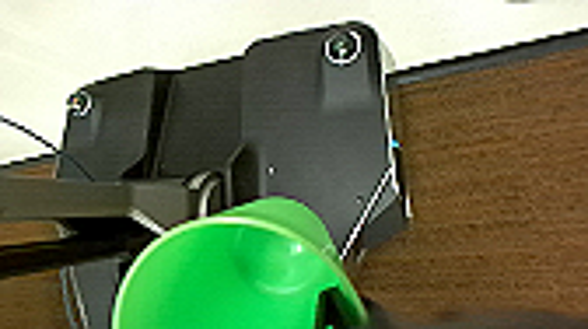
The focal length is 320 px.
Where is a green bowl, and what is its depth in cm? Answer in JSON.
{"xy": [232, 271], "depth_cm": 17.7}
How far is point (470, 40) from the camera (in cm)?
64.9
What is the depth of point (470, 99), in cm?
67.8
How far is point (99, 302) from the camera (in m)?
0.525
